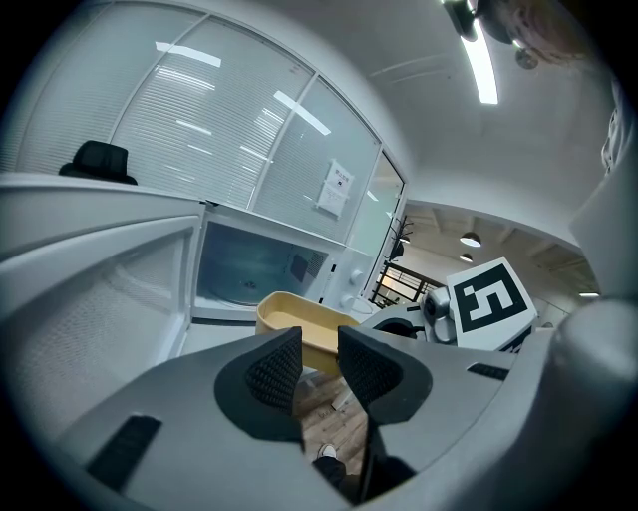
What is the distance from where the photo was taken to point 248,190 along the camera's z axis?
3.073 ft

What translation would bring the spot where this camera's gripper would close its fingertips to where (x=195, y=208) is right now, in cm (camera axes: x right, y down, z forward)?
(-17.3, -11.5, 5.2)

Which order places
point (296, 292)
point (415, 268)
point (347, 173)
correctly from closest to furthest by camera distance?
1. point (296, 292)
2. point (347, 173)
3. point (415, 268)

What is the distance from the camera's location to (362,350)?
7.3cm

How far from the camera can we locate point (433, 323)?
12.0 cm

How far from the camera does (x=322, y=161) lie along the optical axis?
3.891 ft

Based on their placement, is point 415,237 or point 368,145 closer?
point 368,145

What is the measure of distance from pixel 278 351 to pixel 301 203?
4.073 ft

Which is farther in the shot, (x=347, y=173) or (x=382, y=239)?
(x=382, y=239)

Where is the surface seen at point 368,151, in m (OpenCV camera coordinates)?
(0.546, -1.168, 1.460)

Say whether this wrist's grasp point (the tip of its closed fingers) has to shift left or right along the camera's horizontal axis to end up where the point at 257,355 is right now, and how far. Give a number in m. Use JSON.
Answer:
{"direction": "left", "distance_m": 0.039}

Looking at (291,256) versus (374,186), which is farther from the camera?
(374,186)

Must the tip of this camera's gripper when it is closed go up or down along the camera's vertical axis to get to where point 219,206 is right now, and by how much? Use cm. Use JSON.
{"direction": "up", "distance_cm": 13.7}

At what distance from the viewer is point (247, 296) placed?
0.367 metres

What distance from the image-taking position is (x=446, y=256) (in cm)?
345.8

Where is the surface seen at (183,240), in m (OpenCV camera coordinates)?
(-0.189, -0.020, 0.168)

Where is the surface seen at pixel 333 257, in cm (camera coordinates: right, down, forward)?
(3.6, 0.9, 39.2)

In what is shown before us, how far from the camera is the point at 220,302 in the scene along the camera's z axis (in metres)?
0.295

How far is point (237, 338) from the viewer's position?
0.275 m

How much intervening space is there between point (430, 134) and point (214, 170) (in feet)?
10.982

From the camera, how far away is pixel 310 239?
33.9 cm

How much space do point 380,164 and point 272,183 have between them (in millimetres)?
1466

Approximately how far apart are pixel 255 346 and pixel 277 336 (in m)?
0.016

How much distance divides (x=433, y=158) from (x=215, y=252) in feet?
10.812

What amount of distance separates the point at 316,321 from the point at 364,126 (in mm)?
1915

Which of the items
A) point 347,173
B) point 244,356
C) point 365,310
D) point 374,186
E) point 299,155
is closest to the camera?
point 244,356

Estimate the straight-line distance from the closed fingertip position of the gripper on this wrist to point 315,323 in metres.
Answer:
0.175
